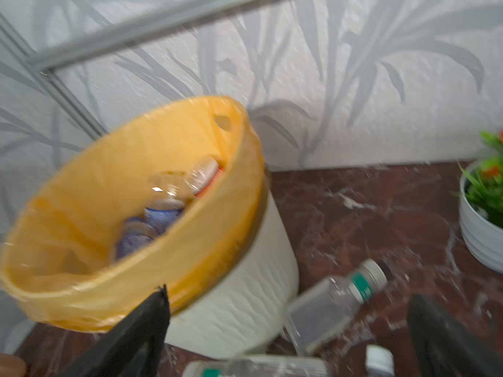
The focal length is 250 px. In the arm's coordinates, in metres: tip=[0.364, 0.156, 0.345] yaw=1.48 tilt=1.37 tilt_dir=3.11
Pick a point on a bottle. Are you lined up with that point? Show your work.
Bottle: at (324, 310)
Spot straight below the gripper: below the picture
Offset right in the picture ~ -0.023 m
Offset up in the picture ~ 0.099 m
Picture right, in the arm's axes = (cos(yaw), sin(yaw)) = (cos(1.48), sin(1.48)) = (0.091, 0.996)
Picture up, in the arm's axes = (-sin(yaw), cos(yaw)) = (-0.996, 0.091)
Move = offset right * picture right + offset up * picture up = -0.023 * (0.091, 0.996) + 0.099 * (-0.996, 0.091) = (-0.101, -0.014) m
New position = tip + move = (0.364, 0.156) + (-0.101, -0.014) = (0.263, 0.142) m
Length of the move = sqrt((-0.101)**2 + (-0.014)**2) = 0.102 m
Lined up (within 0.02 m)? 0.102 >= 0.02, so no
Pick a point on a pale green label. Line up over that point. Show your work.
Pale green label: at (360, 281)
Spot straight below the gripper: below the picture
Offset right in the picture ~ 0.033 m
Offset up in the picture ~ 0.136 m
Picture right, in the arm's axes = (cos(yaw), sin(yaw)) = (cos(1.48), sin(1.48)) = (0.091, 0.996)
Picture up, in the arm's axes = (-sin(yaw), cos(yaw)) = (-0.996, 0.091)
Move = offset right * picture right + offset up * picture up = 0.033 * (0.091, 0.996) + 0.136 * (-0.996, 0.091) = (-0.132, 0.045) m
New position = tip + move = (0.364, 0.156) + (-0.132, 0.045) = (0.232, 0.201) m
Length of the move = sqrt((-0.132)**2 + 0.045**2) = 0.139 m
Lined up already (within 0.02 m)? 0.139 >= 0.02, so no
